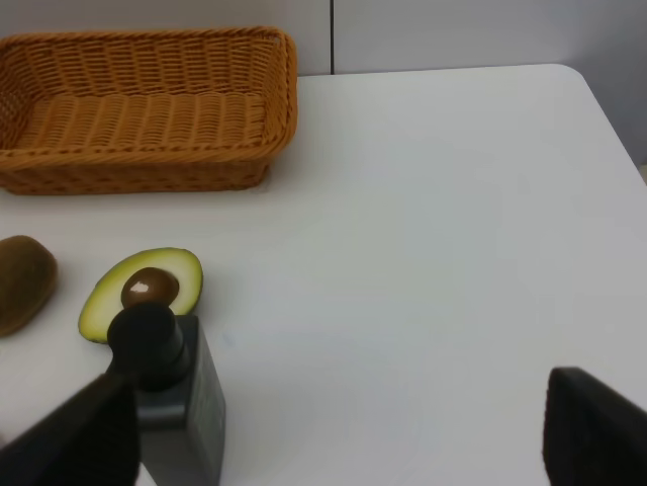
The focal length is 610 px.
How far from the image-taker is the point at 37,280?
1.506ft

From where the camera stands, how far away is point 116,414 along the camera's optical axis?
0.354ft

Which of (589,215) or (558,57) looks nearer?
(589,215)

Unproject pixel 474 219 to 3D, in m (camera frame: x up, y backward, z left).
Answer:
(0.024, -0.522, -0.131)

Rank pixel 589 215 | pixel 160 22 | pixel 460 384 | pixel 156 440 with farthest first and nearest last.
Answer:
pixel 160 22
pixel 589 215
pixel 460 384
pixel 156 440

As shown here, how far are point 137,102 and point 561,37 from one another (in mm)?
456

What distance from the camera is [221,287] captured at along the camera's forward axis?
1.565ft

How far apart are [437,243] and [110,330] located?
29.1cm

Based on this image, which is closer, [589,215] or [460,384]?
[460,384]

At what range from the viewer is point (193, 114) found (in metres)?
0.624

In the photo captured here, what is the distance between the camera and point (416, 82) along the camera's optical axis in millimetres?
667

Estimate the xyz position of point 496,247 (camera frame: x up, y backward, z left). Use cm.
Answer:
(0.0, -50.0, -14.3)

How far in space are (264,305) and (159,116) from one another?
0.266 m

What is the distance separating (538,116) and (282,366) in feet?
1.240

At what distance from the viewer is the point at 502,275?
1.572 ft

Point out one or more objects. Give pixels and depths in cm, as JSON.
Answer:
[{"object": "tan basket", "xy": [142, 112], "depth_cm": 62.8}, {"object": "kiwi", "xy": [20, 284], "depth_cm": 45.4}, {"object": "green bottle", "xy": [174, 400], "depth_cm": 30.2}]

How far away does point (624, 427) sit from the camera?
3.63 inches

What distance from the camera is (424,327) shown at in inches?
17.61
